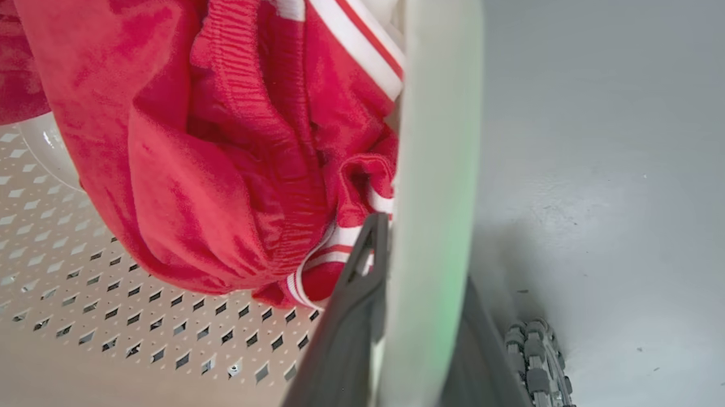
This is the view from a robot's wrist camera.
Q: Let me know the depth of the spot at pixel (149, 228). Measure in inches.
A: The spot at pixel (149, 228) sits about 7.3 inches away.
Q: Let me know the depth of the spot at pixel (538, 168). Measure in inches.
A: The spot at pixel (538, 168) sits about 8.3 inches away.
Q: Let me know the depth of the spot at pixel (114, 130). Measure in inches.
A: The spot at pixel (114, 130) sits about 8.2 inches away.
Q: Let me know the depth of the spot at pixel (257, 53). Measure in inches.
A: The spot at pixel (257, 53) sits about 6.9 inches away.
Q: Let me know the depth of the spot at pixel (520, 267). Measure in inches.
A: The spot at pixel (520, 267) sits about 9.5 inches away.
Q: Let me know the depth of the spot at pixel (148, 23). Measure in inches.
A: The spot at pixel (148, 23) sits about 7.3 inches away.
